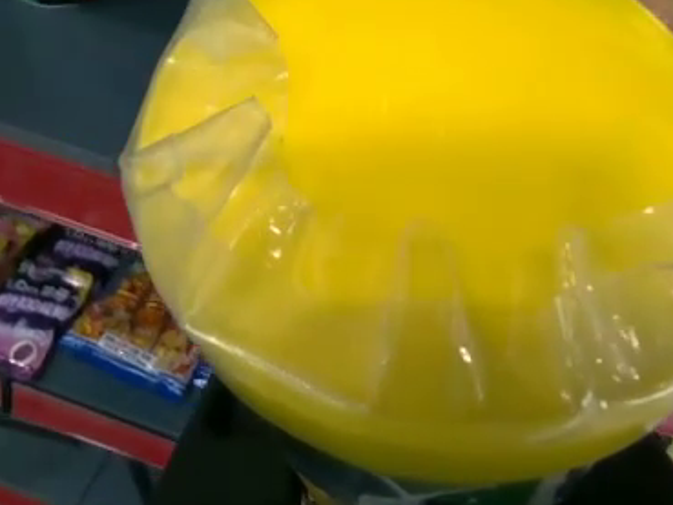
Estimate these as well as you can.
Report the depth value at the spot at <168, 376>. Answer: 68.6cm
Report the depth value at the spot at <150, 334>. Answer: 71.2cm
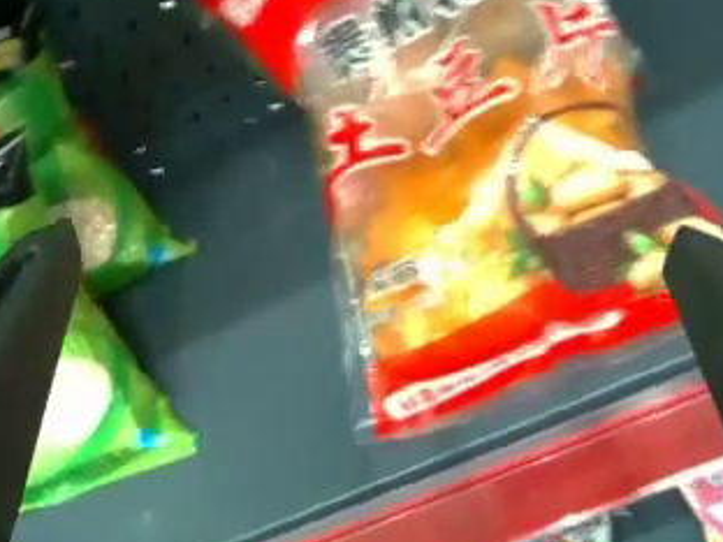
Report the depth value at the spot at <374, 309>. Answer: 33.9cm
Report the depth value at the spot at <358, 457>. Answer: 33.9cm
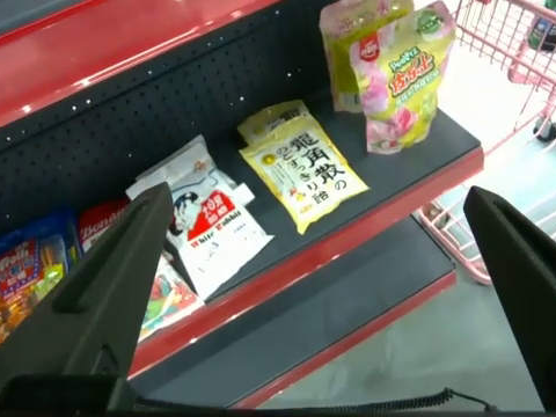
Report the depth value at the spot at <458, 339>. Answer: 93.5cm
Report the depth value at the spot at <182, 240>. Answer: 57.3cm
